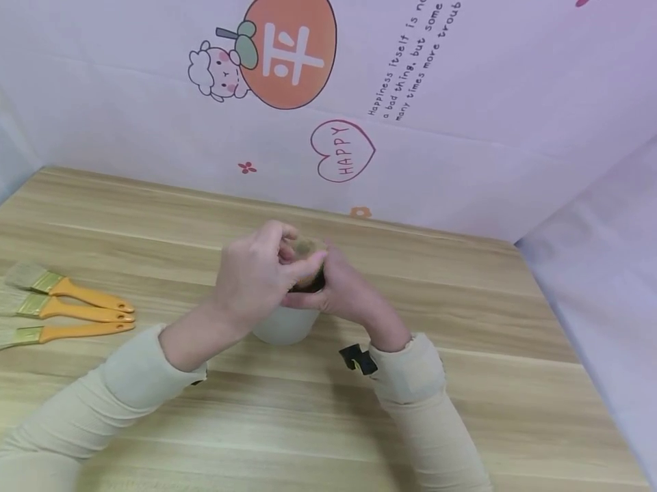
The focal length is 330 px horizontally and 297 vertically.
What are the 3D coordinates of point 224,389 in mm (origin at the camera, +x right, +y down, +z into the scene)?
(-130, 201, 399)

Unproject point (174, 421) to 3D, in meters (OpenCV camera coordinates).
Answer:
(-0.176, 0.225, 0.358)

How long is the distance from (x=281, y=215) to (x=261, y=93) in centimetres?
26.1

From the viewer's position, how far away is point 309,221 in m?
0.67

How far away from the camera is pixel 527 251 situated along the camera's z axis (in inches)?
30.83

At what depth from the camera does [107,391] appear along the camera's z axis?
9.60 inches

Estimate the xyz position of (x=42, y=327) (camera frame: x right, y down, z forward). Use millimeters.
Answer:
(-362, 115, 376)

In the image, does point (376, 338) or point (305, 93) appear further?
point (305, 93)

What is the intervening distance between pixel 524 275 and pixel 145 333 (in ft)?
2.28

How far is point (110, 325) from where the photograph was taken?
0.41m

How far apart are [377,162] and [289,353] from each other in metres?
0.38

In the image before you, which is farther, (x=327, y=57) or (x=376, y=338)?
(x=327, y=57)

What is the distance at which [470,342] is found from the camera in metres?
0.57

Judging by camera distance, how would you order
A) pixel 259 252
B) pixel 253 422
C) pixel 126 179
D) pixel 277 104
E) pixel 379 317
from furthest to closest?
pixel 126 179
pixel 277 104
pixel 253 422
pixel 379 317
pixel 259 252

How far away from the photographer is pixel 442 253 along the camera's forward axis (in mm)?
692

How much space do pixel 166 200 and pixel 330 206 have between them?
32.4 centimetres

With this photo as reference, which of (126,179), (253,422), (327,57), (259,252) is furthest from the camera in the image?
(126,179)

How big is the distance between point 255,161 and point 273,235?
14.03 inches

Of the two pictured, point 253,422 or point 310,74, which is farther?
point 310,74

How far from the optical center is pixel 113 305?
42.6cm

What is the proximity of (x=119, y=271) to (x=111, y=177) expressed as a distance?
24.3 cm

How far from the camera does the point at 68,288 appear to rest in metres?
0.42

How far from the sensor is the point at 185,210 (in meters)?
0.58
